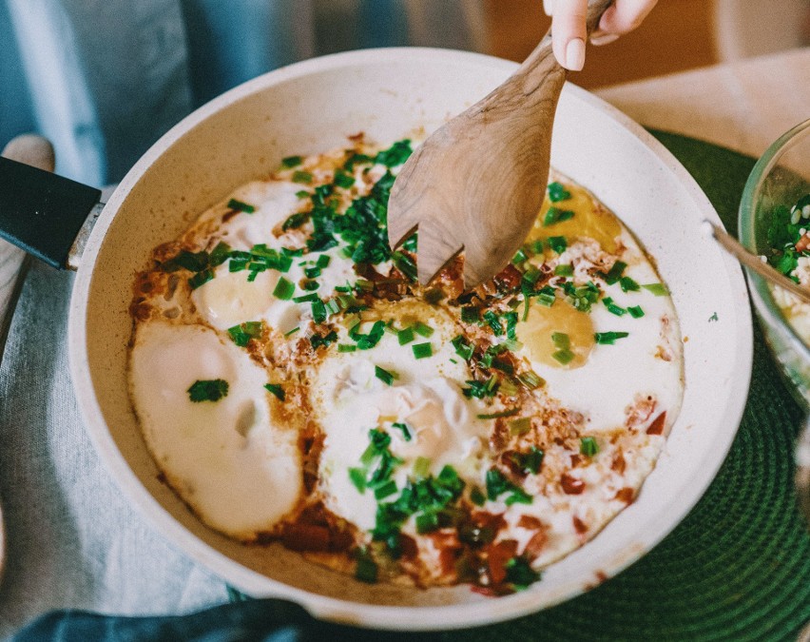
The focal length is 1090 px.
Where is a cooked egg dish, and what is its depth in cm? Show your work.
Pixel: (403, 379)
Endpoints: (133, 341), (673, 418)
Span in the image = √((673 − 133)² + (418 − 341)²) = 545 px
Physical span ≈ 20.9 cm
Distance from the camera = focal length × physical span ÷ span in the image = 1090 × 20.9 ÷ 545 = 41.8 cm
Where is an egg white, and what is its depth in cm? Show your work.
Pixel: (213, 432)
Endpoints: (150, 323), (272, 527)
Span in the image = √((272 − 150)² + (527 − 323)²) = 238 px
Physical span ≈ 8.8 cm
Distance from the camera = focal length × physical span ÷ span in the image = 1090 × 8.8 ÷ 238 = 40.3 cm
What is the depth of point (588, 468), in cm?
40.1
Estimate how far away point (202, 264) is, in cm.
44.3
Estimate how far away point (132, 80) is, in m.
0.508
